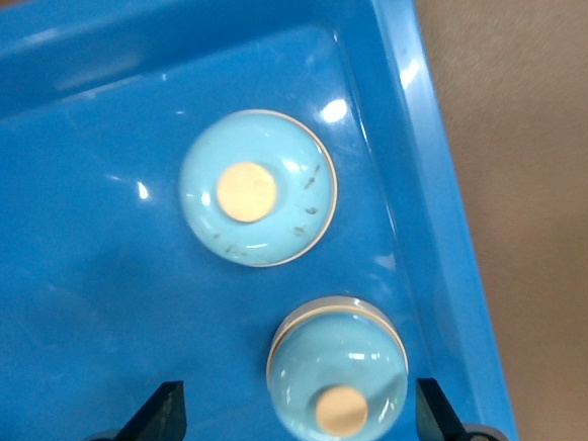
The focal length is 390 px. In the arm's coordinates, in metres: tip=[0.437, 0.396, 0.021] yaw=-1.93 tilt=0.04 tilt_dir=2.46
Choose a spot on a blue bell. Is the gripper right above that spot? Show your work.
Blue bell: pixel (339, 370)
Spot straight below the gripper: (300, 386)
Error right in the picture ≈ 0.016 m
Error up in the picture ≈ 0.011 m
Picture right, in the arm's axes = (cos(yaw), sin(yaw)) = (cos(-1.93), sin(-1.93)) = (-0.352, -0.936)
Picture up, in the arm's axes = (-sin(yaw), cos(yaw)) = (0.936, -0.352)
Move = error right * picture right + error up * picture up = 0.016 * (-0.352, -0.936) + 0.011 * (0.936, -0.352) = (0.005, -0.019) m
New position = tip + move = (0.437, 0.396) + (0.005, -0.019) = (0.442, 0.377) m
Distance to move = sqrt(0.005^2 + (-0.019)^2) = 0.01965 m
Lined up (within 0.02 m)? 0.01965 < 0.02, so yes
